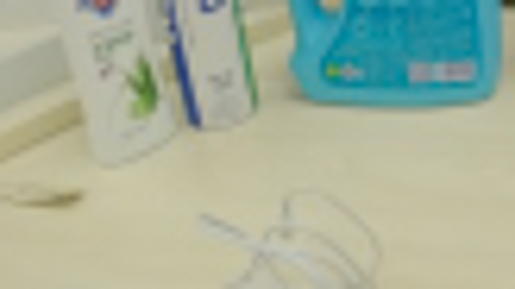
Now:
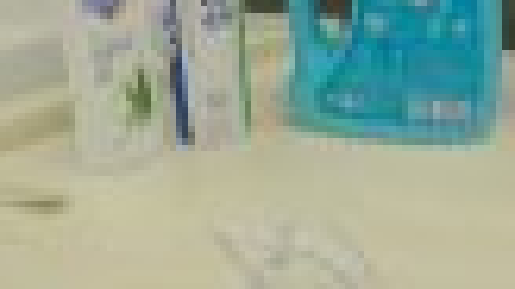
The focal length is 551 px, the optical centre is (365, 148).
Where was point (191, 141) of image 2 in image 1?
[199, 125]
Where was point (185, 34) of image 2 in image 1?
[182, 21]
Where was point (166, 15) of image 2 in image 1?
[162, 5]
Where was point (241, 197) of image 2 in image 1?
[250, 176]
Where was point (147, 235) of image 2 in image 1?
[160, 221]
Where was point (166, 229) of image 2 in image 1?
[178, 213]
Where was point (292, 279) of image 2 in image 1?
[300, 253]
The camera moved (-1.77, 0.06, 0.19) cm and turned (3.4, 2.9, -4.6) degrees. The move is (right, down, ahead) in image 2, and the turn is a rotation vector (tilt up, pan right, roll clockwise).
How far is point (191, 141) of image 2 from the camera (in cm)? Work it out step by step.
Same point in image 1: (199, 125)
Lens distortion: too large to triangulate
Depth ≈ 45.2 cm
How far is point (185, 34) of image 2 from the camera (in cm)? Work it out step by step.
Same point in image 1: (182, 21)
Lens distortion: too large to triangulate
Depth ≈ 40.5 cm
